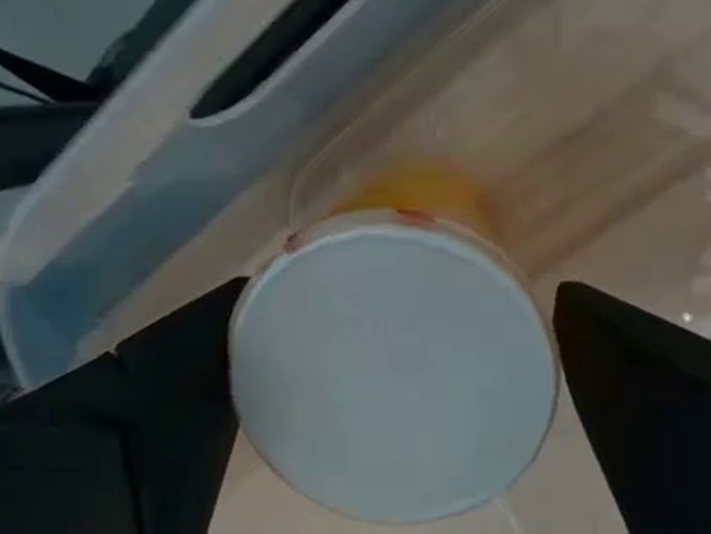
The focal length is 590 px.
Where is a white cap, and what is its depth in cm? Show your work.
Location: (393, 359)
Endpoints: (233, 367), (554, 367)
Size in pixels = 554 - 233 = 321 px
Actual size ≈ 4.1 cm
Depth = focal length × actual size / size in pixels = 590 × 4.1 / 321 = 7.5 cm
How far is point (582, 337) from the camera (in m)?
0.096
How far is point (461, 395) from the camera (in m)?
0.075
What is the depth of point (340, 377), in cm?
7.7
